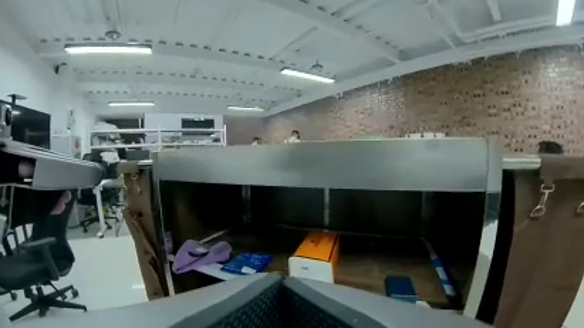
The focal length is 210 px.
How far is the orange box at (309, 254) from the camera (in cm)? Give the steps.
True size ≈ 9.7 cm
Edge pixels: (292, 252), (337, 259)
Size in the image = √((337 - 292)² + (259 - 252)²) = 46 px
Depth = focal length × true size / size in the image = 210 × 9.7 / 46 = 44.3 cm
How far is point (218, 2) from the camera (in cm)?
207.0
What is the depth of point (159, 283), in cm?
60.3
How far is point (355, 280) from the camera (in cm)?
44.1
